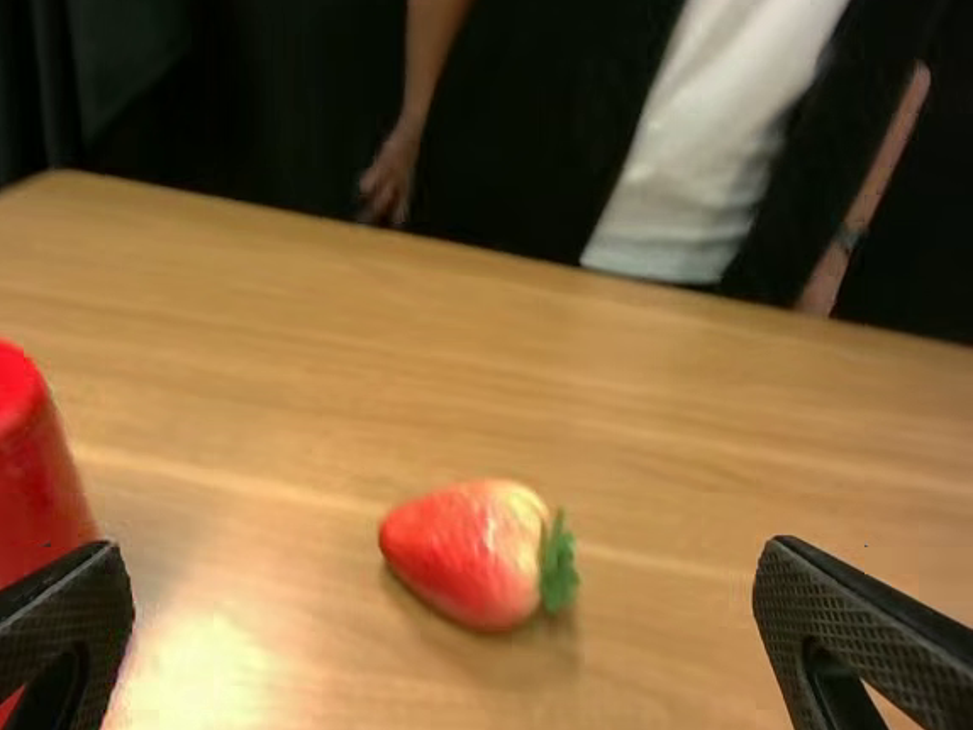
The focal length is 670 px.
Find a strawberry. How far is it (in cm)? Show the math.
Pixel: (477, 547)
Edge pixels: (405, 583), (563, 527)
Size in pixels = √((563 − 405)² + (583 − 527)²) = 168 px
Real size ≈ 6.8 cm
Depth = focal length × real size ÷ size in pixels = 670 × 6.8 ÷ 168 = 27.1 cm
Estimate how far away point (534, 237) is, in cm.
65.8
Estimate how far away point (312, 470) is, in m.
0.334
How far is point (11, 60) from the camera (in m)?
0.644
